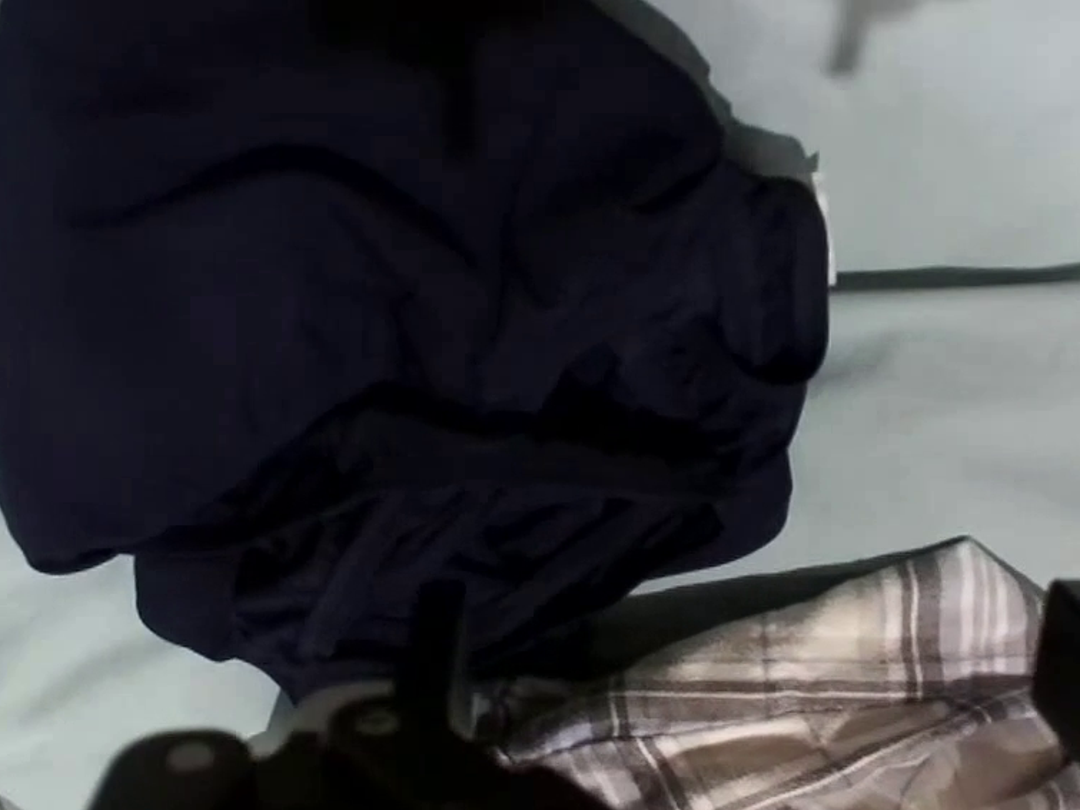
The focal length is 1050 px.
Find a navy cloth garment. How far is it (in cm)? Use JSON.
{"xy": [375, 358], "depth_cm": 30.5}
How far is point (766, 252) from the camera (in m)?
0.304
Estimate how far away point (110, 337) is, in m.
0.294
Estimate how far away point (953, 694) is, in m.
0.385
